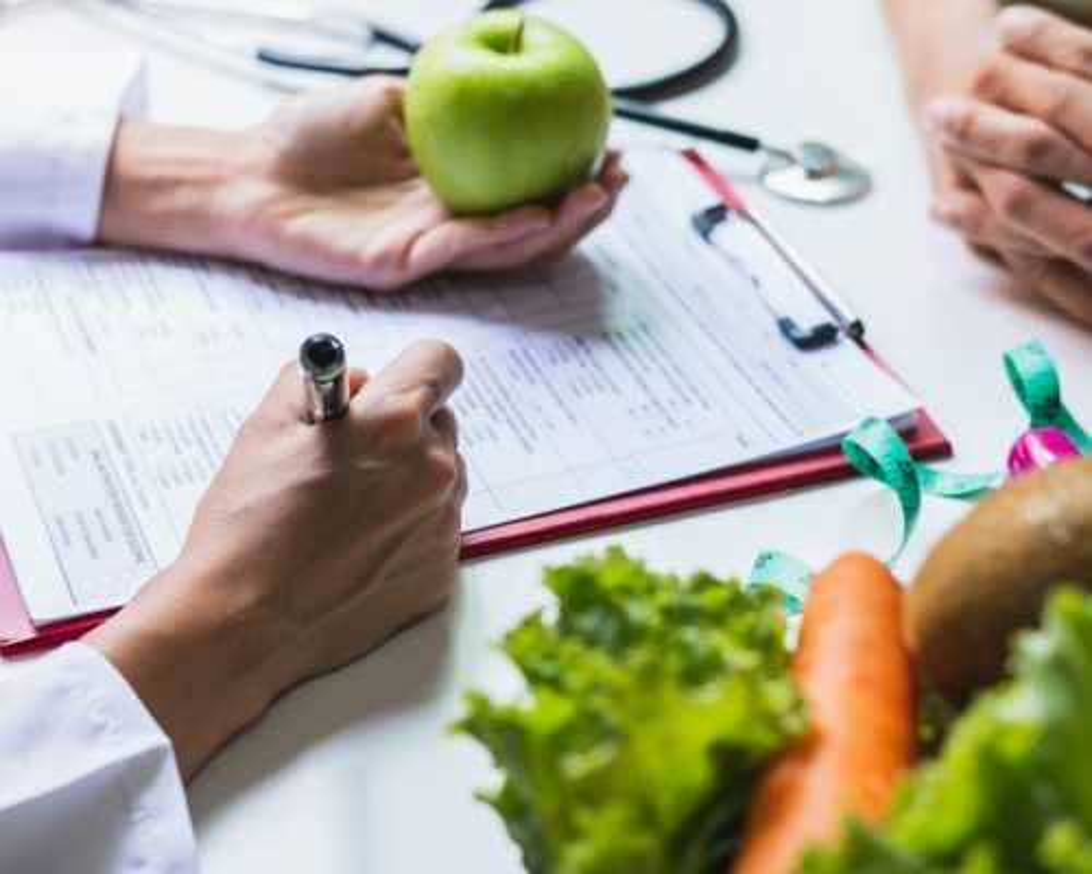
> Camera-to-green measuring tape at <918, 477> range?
roughly 877 mm
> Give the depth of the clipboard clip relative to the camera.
roughly 986 mm
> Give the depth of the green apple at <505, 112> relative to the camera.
roughly 954 mm
